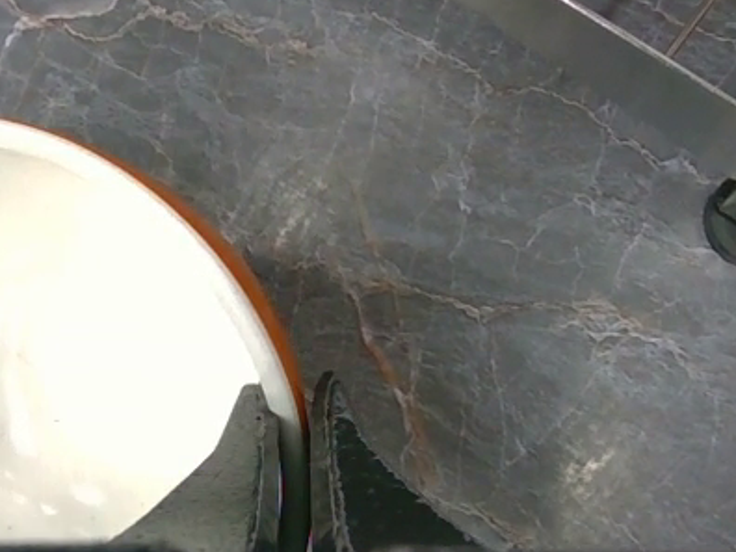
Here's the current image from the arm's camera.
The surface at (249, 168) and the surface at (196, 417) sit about 8.0 cm from each other.
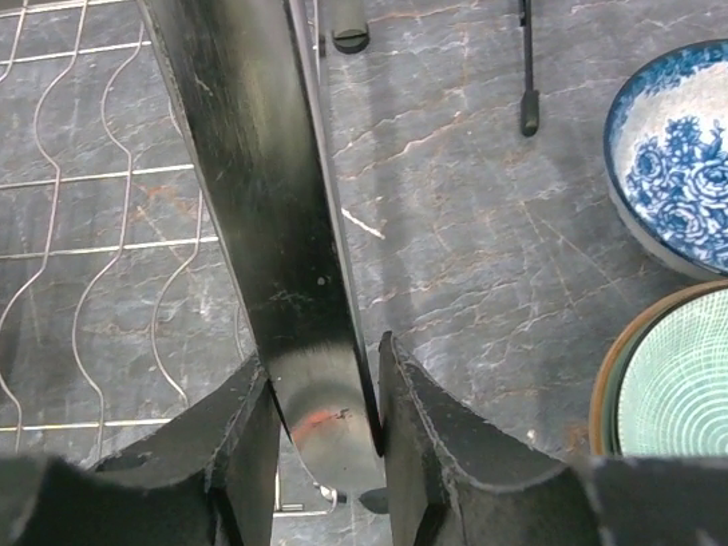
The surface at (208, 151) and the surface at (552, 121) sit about 28.1 cm from each other.
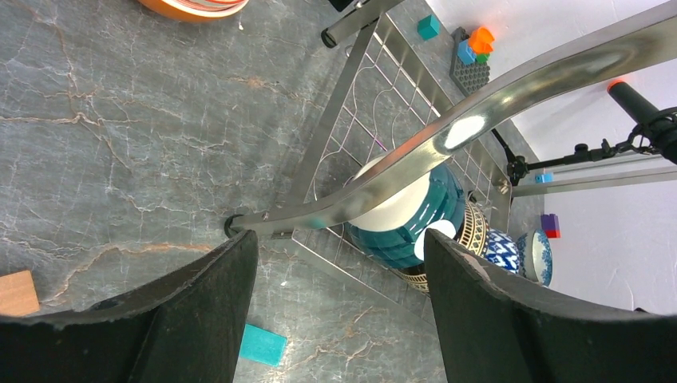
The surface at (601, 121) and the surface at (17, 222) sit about 100.6 cm from each other.
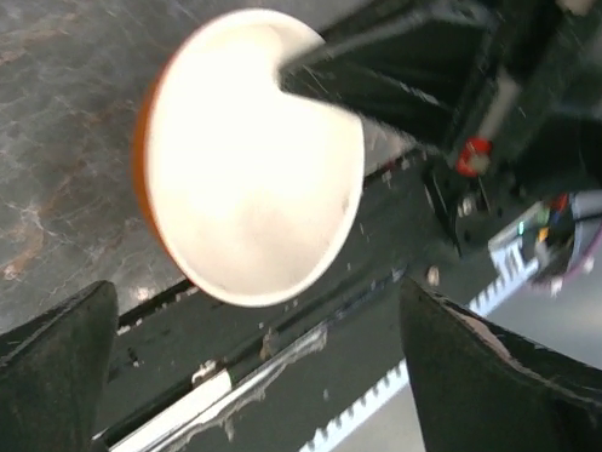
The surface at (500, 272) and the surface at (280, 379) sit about 20.3 cm from each other.
